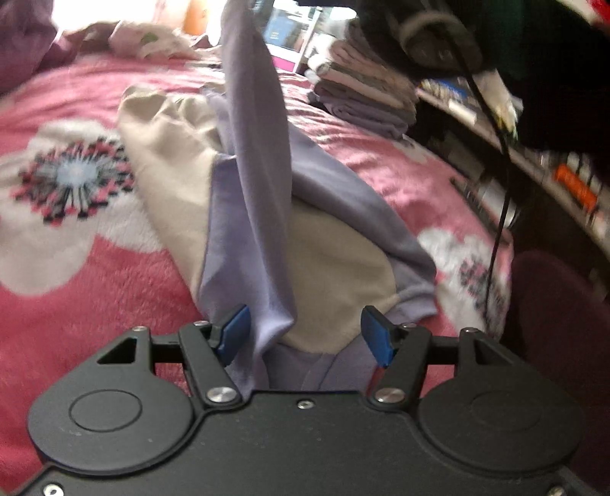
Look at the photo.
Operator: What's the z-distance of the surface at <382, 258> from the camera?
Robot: Maybe 245 mm.
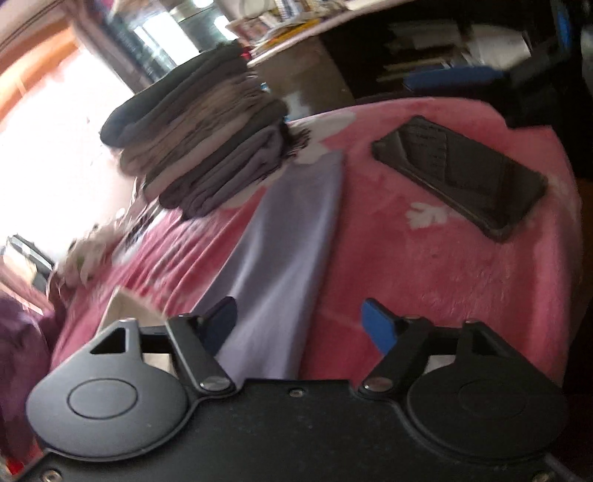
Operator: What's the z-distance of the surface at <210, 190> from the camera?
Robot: Maybe 389 mm.
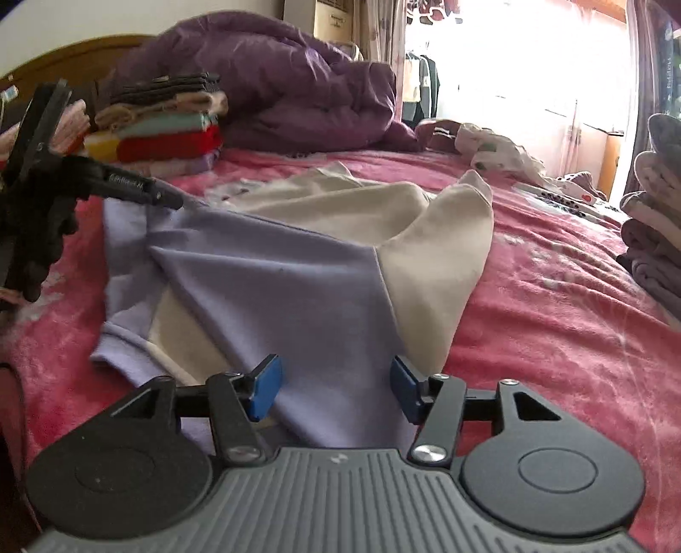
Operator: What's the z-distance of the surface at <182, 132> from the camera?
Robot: Maybe 491 mm.
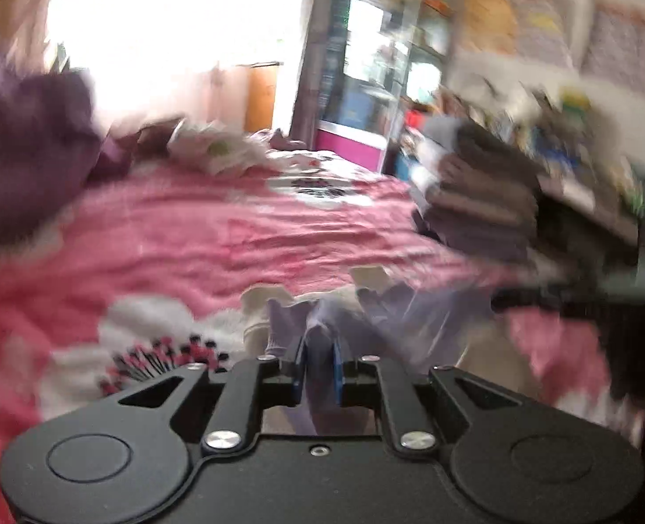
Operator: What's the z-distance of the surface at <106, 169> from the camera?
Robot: Maybe 587 mm.
